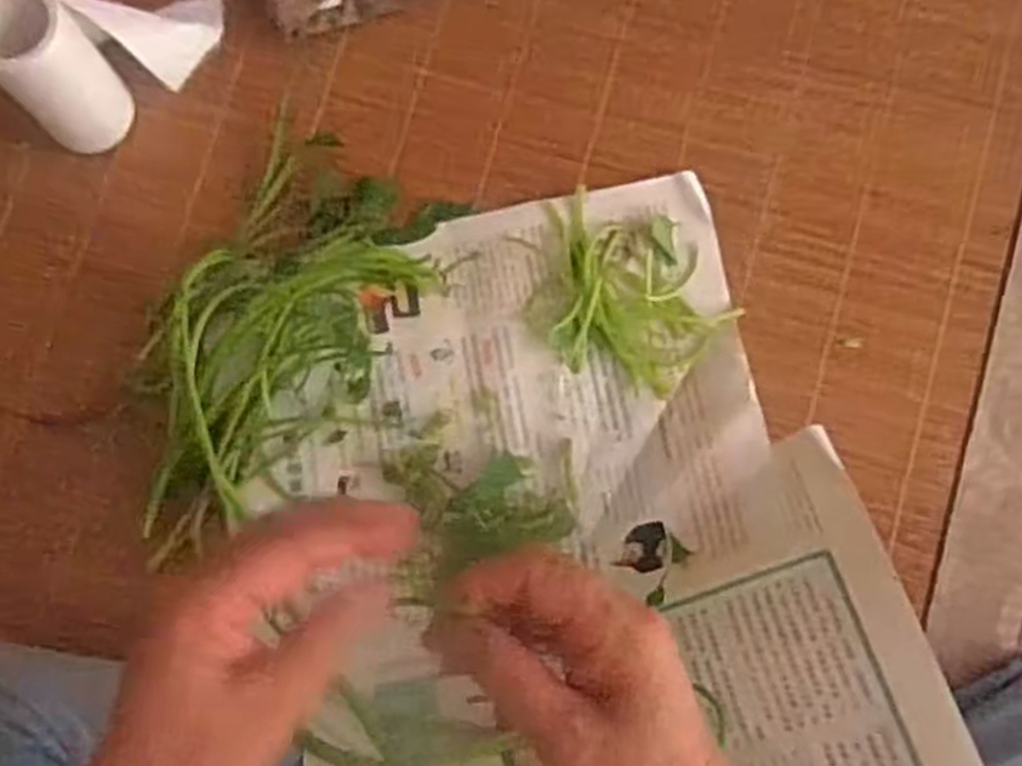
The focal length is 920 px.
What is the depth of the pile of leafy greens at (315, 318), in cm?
56.6
